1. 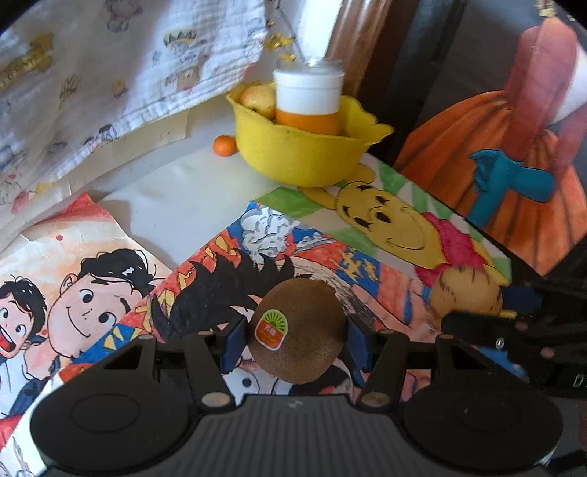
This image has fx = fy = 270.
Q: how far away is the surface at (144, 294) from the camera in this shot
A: That's 8.0 inches.
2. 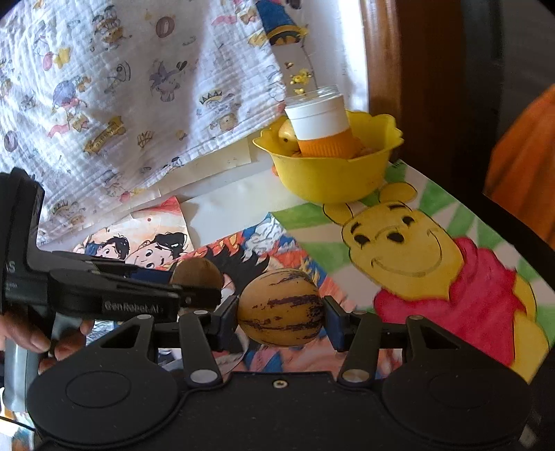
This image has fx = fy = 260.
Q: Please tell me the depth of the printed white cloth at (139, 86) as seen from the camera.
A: It's 11.2 inches away.
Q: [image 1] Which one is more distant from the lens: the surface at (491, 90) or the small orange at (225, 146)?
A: The surface at (491, 90) sits farther back.
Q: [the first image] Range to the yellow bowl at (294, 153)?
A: The camera is 11.3 inches from the yellow bowl at (294, 153).
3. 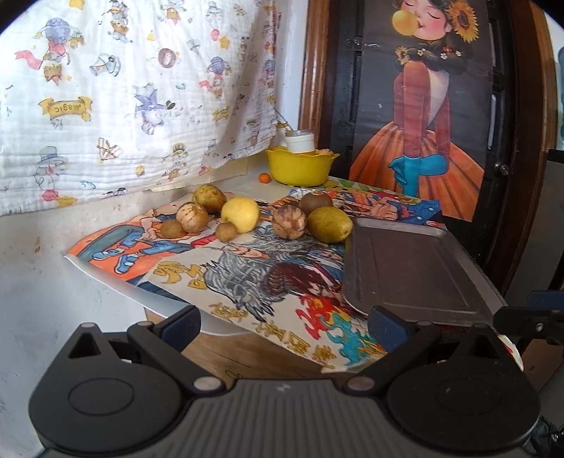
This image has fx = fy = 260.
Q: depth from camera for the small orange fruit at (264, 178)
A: Maybe 29.2 inches.
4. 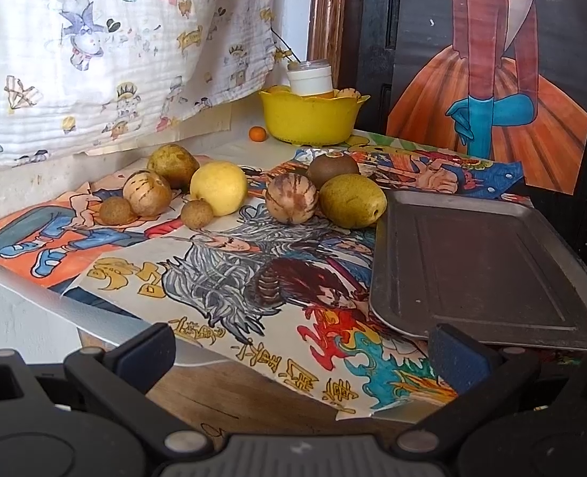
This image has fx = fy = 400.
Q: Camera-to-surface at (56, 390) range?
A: 3.2 inches.
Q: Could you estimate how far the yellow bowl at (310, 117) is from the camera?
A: The camera is 26.9 inches from the yellow bowl at (310, 117).
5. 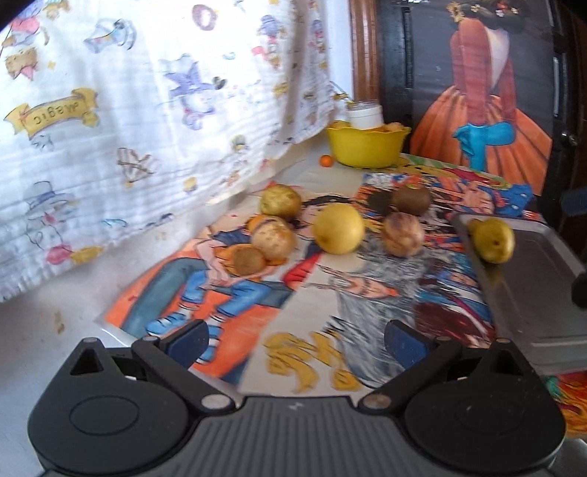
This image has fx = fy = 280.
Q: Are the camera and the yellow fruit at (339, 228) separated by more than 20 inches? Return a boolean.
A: false
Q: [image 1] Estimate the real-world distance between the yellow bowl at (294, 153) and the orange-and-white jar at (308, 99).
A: My estimate is 2.7 inches.
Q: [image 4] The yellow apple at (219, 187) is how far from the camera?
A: Estimated at 14.6 inches.
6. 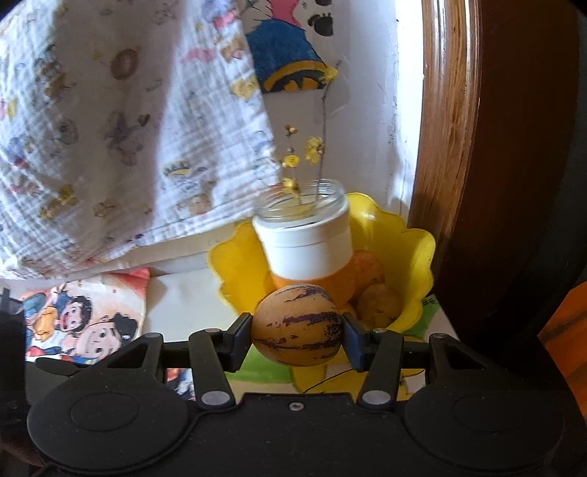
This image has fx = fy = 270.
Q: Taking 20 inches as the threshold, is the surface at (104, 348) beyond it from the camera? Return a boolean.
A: false
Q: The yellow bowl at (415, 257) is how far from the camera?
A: That's 10.6 inches.
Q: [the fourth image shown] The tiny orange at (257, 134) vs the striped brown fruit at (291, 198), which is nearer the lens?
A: The striped brown fruit is in front.
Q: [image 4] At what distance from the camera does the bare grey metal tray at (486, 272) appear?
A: 12.6 inches or so.
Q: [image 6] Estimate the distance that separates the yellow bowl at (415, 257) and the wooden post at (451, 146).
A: Roughly 4.7 inches.
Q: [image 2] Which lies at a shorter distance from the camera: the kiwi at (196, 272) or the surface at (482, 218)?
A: I'd say the kiwi at (196, 272).
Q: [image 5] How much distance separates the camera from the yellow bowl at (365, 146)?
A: 22.6 inches.
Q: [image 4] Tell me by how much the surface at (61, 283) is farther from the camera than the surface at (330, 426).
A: That's about 2.3 inches.
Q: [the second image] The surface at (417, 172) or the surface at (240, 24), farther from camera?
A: The farther one is the surface at (417, 172).
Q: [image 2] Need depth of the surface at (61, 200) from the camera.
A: The depth is 11.8 inches.
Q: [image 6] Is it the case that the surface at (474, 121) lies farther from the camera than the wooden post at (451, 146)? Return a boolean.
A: false
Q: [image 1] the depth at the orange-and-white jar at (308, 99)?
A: It's 10.8 inches away.
